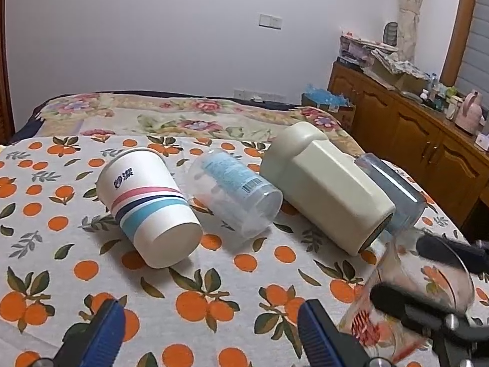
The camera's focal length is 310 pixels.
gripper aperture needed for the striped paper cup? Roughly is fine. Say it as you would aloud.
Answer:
fifty-five millimetres
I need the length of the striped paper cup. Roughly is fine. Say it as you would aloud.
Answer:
one hundred one millimetres
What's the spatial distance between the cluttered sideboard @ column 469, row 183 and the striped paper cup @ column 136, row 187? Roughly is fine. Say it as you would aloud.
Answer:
one thousand five hundred thirty millimetres
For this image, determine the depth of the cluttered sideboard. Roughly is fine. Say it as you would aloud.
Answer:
one thousand sixty-six millimetres
